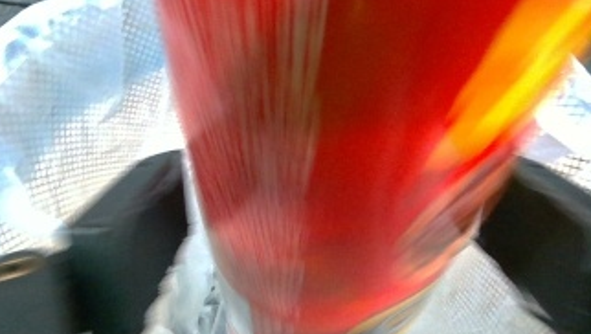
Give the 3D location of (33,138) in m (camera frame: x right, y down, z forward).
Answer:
(-0.107, -0.012, 0.163)

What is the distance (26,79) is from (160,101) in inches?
3.10

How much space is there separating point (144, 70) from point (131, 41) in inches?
0.79

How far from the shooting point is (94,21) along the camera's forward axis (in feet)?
0.535

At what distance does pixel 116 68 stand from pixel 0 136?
0.192ft

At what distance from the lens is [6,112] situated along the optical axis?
147 millimetres

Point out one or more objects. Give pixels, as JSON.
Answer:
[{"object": "can", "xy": [325, 145]}]

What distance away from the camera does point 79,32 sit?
0.161 meters

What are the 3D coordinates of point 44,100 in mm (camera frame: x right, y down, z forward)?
(-102, -27, 163)

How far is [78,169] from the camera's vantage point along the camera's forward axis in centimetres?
19.3

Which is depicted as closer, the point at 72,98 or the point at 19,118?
the point at 19,118

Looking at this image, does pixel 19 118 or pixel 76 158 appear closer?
pixel 19 118

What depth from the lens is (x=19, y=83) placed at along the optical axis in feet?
0.487

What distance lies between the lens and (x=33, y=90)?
156 mm

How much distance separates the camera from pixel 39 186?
170 millimetres

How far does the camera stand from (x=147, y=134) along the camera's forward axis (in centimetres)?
23.2
